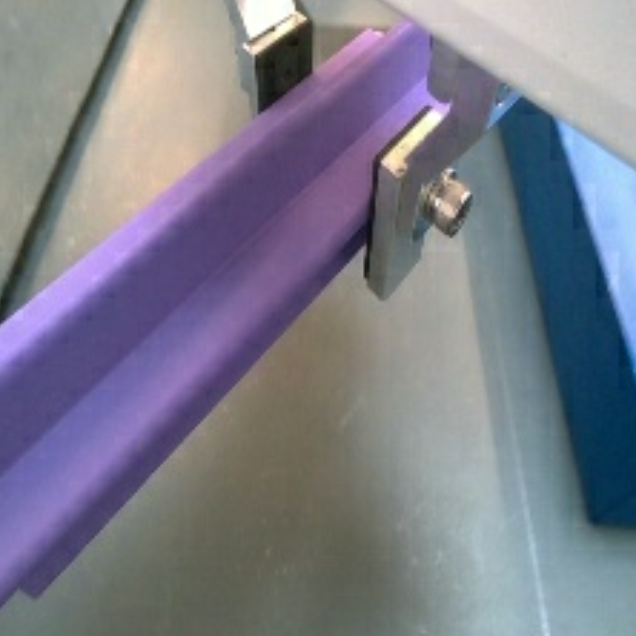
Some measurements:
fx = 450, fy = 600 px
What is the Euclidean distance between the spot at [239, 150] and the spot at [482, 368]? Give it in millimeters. 146
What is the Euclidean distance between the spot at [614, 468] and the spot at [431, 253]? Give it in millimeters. 113
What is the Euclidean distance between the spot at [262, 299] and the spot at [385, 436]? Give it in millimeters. 102
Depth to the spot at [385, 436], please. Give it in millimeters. 200
